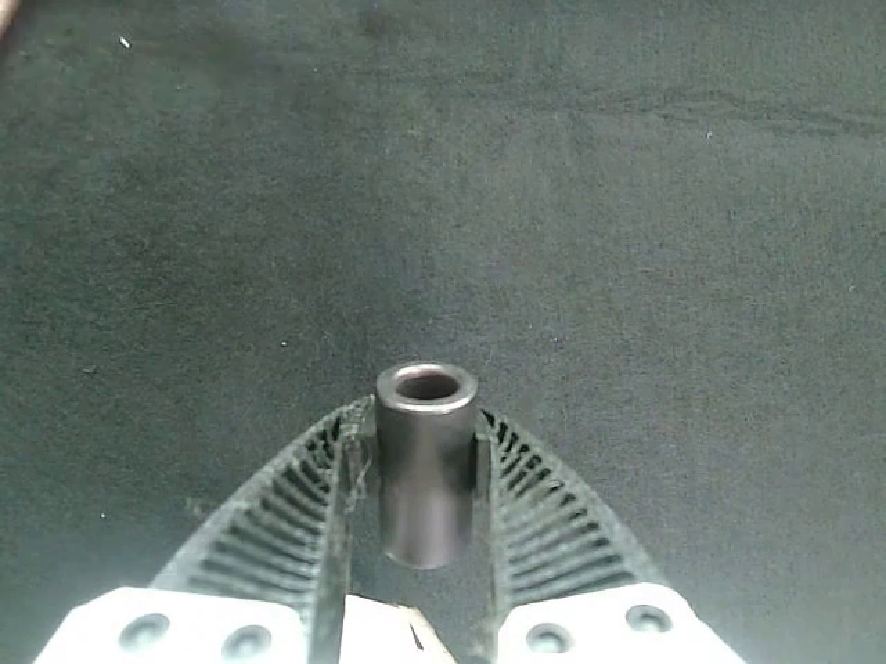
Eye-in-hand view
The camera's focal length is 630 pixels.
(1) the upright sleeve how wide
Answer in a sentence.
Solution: The width across the upright sleeve works out to 0.020m.
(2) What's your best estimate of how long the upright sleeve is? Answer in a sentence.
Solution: A ruler laid along the upright sleeve would read about 0.043m.
